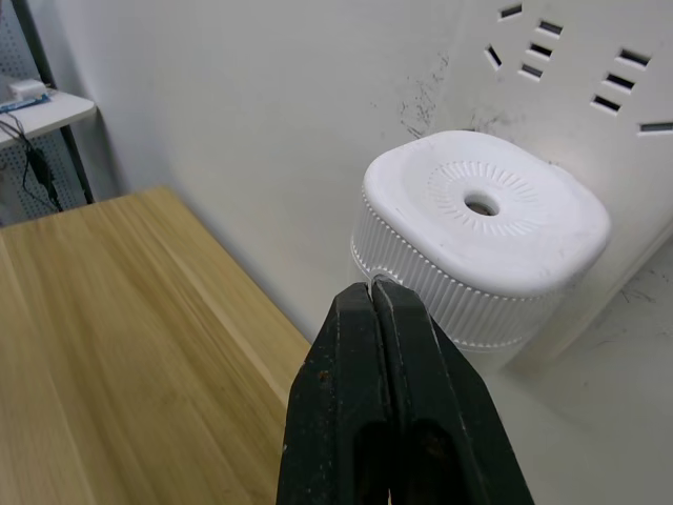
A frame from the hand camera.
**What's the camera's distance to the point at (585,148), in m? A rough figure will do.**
Approx. 0.12 meters.

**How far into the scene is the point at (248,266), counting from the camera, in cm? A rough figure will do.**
Approx. 48 centimeters.

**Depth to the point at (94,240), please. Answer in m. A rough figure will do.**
Approx. 0.47 meters.

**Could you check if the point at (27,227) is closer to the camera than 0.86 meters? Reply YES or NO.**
YES.

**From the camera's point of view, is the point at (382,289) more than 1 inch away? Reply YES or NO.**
YES.

